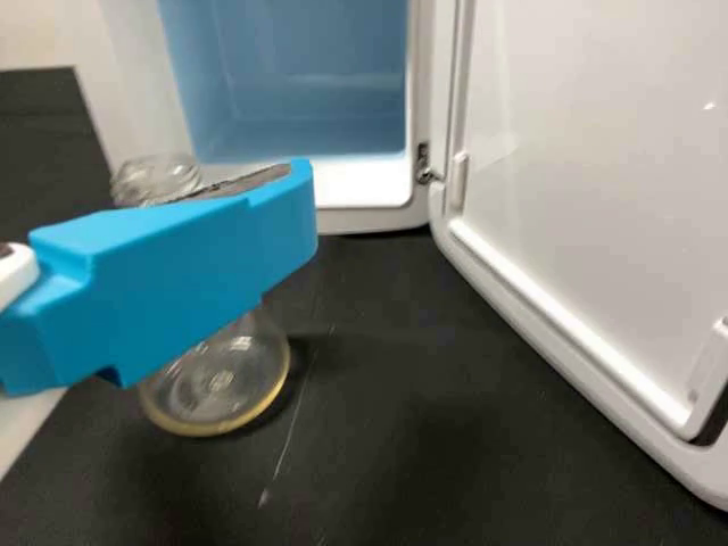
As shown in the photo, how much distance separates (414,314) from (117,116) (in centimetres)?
26.7

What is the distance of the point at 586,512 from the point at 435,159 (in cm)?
23.8

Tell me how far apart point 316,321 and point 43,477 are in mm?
172

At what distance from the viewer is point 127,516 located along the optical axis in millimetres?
236

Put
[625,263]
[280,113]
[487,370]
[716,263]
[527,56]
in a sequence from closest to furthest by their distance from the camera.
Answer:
1. [716,263]
2. [625,263]
3. [527,56]
4. [487,370]
5. [280,113]

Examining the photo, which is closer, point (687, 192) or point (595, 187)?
point (687, 192)

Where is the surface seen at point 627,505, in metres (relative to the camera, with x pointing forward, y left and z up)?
(0.224, -0.120, -0.104)

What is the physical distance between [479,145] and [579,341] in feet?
0.438

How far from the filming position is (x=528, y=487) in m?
0.235

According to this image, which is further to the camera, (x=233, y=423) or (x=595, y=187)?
(x=233, y=423)

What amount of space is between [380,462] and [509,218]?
0.158 m

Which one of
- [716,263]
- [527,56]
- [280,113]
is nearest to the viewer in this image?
[716,263]

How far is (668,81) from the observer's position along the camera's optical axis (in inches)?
7.24

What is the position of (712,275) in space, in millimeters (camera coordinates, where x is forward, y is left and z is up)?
(186, -131, -1)

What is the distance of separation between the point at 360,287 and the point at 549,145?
6.59 inches

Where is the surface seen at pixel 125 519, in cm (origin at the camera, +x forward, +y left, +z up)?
(23.6, 11.0, -11.6)

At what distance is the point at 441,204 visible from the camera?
365mm

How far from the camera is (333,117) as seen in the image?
57.9 cm

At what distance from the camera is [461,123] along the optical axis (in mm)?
320

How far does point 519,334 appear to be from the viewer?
0.316m

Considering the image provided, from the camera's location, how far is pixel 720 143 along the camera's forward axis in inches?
6.74

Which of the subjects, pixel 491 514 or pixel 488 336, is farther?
pixel 488 336

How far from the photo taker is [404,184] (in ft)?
1.376
